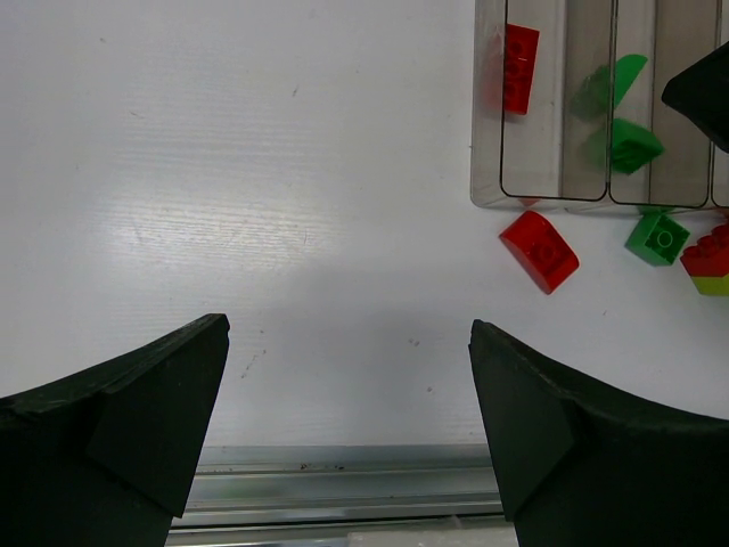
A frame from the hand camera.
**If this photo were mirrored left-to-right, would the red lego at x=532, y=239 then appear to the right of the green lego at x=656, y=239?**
yes

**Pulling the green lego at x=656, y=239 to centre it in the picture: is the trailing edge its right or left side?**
right

